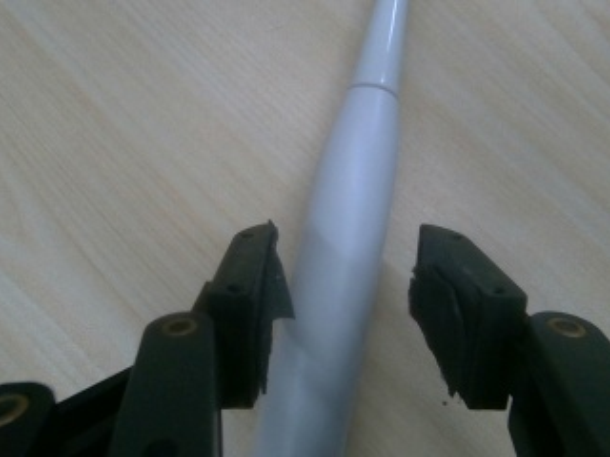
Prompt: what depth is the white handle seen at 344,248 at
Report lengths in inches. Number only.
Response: 4.9

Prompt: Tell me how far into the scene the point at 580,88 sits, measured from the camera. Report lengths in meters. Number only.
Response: 0.143

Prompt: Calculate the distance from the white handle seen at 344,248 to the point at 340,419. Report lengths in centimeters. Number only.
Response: 5.0

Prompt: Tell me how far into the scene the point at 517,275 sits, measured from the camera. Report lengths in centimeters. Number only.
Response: 13.7

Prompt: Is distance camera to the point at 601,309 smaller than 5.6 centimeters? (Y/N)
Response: N.

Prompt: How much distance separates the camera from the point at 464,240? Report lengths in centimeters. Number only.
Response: 9.0

